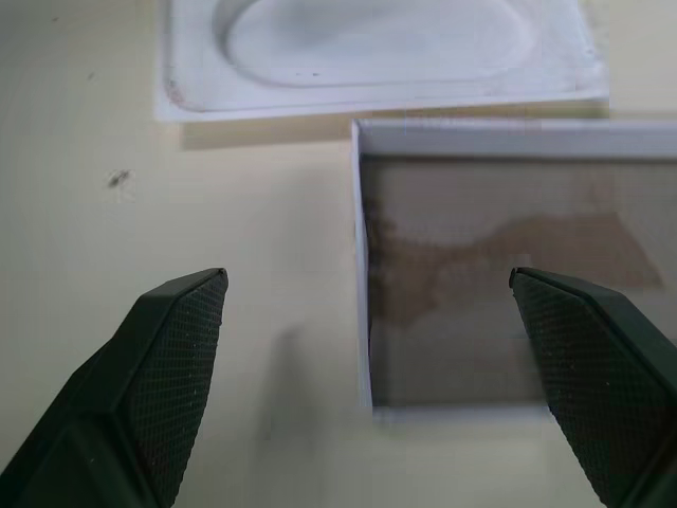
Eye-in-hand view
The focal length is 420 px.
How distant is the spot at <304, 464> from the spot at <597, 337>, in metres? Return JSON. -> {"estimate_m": 0.077}
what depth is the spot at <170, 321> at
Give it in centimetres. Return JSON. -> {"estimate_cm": 6.9}
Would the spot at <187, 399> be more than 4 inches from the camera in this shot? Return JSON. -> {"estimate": false}
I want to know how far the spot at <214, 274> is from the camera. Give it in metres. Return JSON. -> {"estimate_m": 0.093}
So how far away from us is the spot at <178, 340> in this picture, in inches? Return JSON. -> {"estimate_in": 2.8}
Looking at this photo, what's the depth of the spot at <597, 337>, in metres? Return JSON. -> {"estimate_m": 0.069}
